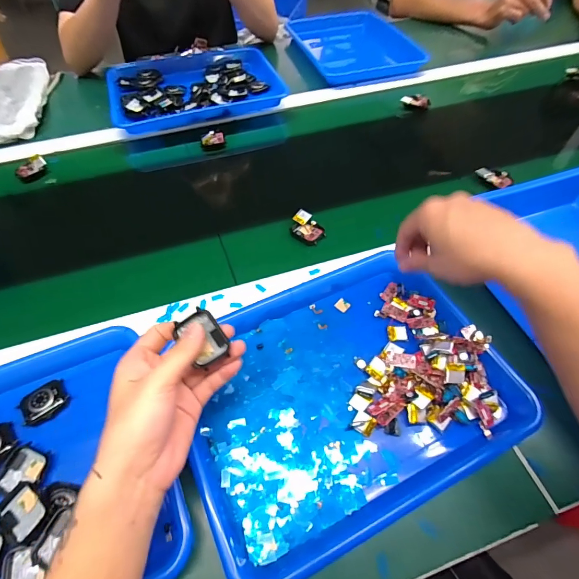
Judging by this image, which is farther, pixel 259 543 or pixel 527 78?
pixel 527 78

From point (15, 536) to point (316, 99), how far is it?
31.13 inches

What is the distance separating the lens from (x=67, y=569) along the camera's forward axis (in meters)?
0.204

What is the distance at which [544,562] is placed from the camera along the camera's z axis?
2.820 feet

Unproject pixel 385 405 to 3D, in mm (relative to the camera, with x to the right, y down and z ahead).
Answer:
(98, 120, 354)

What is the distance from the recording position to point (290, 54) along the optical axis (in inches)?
34.52

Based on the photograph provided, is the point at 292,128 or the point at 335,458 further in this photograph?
the point at 292,128

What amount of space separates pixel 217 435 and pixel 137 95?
64.5 centimetres

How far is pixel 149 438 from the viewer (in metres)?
0.229

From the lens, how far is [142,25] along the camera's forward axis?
32.27 inches

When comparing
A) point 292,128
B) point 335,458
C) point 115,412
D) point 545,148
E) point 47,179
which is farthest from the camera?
point 545,148

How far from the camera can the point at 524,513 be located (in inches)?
12.51

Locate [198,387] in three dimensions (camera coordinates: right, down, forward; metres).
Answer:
(-0.079, 0.086, 0.294)

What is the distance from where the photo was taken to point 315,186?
40.29 inches

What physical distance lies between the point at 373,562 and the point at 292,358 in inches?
7.80

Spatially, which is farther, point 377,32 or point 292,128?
point 377,32

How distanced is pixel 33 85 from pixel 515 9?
1039 mm

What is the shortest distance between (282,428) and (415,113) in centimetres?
67.8

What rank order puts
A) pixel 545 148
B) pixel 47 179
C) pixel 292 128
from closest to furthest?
pixel 47 179, pixel 292 128, pixel 545 148

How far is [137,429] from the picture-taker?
226 mm

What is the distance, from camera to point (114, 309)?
0.963 meters

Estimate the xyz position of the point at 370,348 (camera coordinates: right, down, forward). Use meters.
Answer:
(0.093, 0.069, 0.398)

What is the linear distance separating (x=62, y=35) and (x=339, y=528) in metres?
0.979
